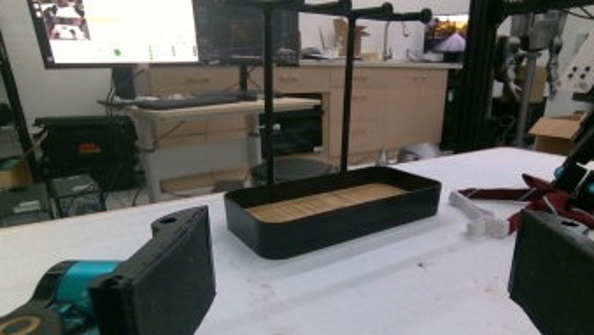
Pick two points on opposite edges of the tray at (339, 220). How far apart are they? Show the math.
Physical span ~ 19.8 cm
Edges: (230, 229), (439, 193)
Span in pixels = sqrt((439 - 230)**2 + (229 - 193)**2) = 212 px
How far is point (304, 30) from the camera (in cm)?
298.7
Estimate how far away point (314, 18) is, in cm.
300.6
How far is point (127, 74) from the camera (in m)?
1.584
